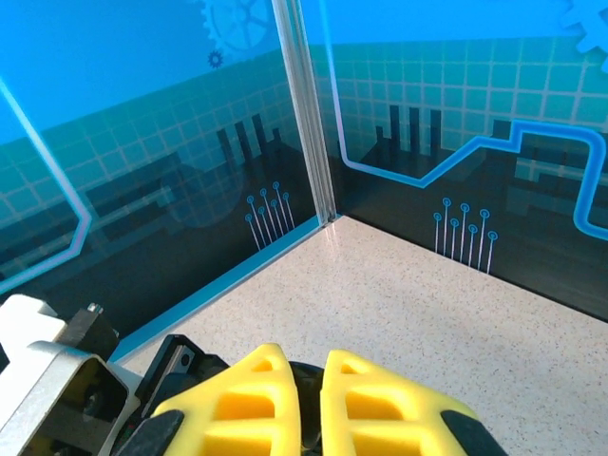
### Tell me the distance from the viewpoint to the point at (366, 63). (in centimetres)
68.6 cm.

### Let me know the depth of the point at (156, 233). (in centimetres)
72.8 cm.

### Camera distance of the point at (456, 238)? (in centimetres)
71.8 cm.

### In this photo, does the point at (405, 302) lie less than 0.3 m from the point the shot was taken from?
No.

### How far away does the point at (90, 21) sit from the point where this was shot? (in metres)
0.554 m.

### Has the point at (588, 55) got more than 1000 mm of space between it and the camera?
No.

